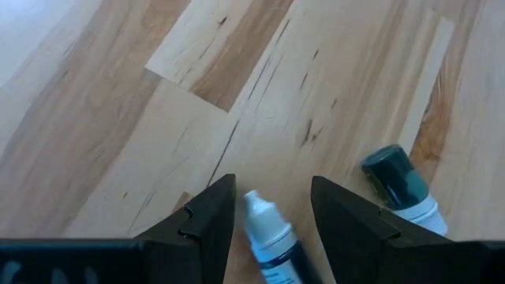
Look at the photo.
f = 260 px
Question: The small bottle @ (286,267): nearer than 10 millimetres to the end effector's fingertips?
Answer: Nope.

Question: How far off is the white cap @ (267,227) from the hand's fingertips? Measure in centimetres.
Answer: 1.8 centimetres.

